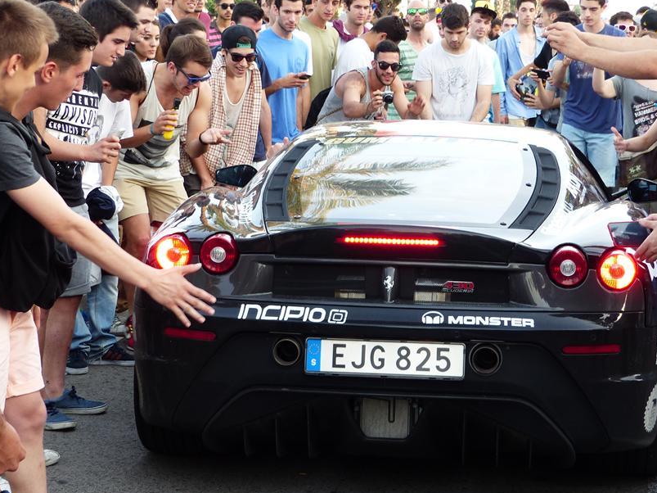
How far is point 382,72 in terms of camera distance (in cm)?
933

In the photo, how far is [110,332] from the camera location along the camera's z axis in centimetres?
779

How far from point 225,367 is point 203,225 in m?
0.57

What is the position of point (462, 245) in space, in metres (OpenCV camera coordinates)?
(0.48, 0.00, 4.61)

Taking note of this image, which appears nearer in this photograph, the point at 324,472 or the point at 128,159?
the point at 324,472

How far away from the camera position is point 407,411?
15.6 feet

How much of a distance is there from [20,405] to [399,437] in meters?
1.40

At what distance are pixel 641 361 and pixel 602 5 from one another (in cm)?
867

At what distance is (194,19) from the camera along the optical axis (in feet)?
30.1

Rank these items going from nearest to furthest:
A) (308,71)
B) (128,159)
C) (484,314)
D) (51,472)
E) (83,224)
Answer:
(83,224) → (484,314) → (51,472) → (128,159) → (308,71)

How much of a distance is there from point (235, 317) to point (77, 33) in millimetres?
1182

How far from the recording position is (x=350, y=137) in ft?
18.9

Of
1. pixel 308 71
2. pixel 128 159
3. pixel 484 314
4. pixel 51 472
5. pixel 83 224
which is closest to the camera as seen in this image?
pixel 83 224

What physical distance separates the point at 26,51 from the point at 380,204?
1694mm

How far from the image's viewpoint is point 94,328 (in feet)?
25.5

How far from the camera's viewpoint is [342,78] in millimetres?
9274

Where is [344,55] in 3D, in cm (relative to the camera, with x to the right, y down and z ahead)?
(13, -158, 1080)

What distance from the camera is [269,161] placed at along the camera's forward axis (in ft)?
18.7

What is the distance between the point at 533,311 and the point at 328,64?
23.1 feet

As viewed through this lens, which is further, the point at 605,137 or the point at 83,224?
the point at 605,137

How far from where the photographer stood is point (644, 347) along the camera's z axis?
4.75m

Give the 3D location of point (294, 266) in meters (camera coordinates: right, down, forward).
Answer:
(-0.12, 0.07, 4.74)

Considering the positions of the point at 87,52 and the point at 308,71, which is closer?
the point at 87,52
